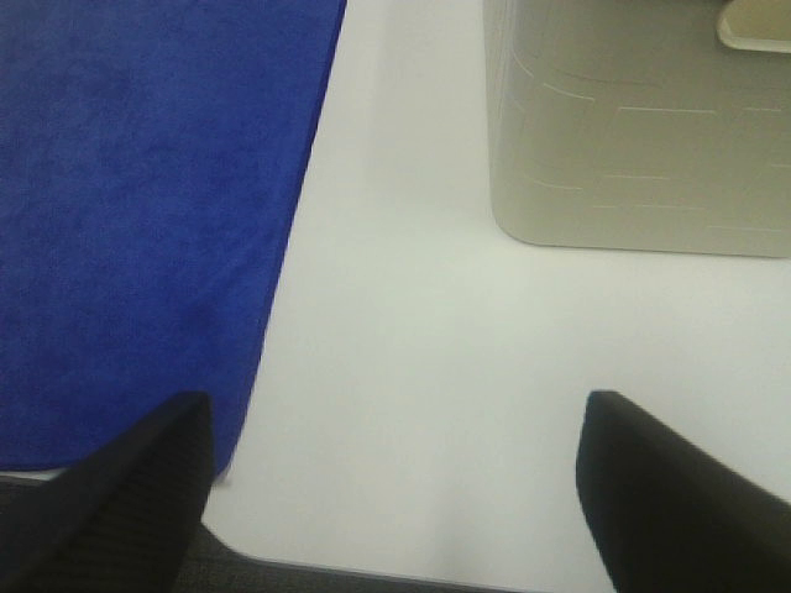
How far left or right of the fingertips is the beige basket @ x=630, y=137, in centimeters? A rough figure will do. Estimate: 12 centimeters to the right.
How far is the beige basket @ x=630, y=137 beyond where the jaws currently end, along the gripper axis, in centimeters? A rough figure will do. 21 centimeters in the pointing direction.
